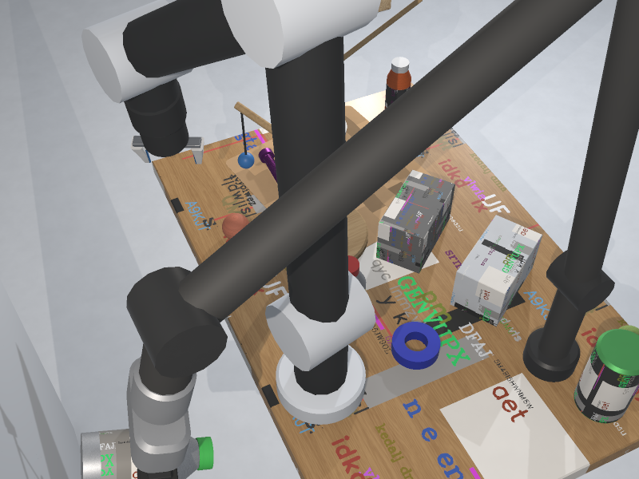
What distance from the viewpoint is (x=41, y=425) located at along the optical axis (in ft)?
4.060

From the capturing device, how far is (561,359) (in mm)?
1027

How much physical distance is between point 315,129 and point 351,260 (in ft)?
1.204

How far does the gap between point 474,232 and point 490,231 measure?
0.100 metres

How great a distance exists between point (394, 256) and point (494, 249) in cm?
14.9

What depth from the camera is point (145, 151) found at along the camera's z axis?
42.27 inches

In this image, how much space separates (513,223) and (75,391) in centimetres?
118.4

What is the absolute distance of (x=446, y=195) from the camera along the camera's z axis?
116.6 cm

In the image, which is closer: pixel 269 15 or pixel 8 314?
pixel 269 15

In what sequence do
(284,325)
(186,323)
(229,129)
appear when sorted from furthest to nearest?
1. (229,129)
2. (284,325)
3. (186,323)

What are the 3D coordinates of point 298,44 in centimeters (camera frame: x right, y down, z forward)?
(-1.6, -14.9, 60.1)

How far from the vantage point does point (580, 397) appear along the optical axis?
1001mm

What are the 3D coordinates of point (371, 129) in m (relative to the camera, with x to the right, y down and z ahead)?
(0.036, -0.076, 0.545)

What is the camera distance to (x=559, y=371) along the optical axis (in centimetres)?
102.1

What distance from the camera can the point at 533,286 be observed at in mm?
1153

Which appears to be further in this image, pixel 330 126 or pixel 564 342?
pixel 564 342

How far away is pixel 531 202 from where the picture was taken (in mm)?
2261
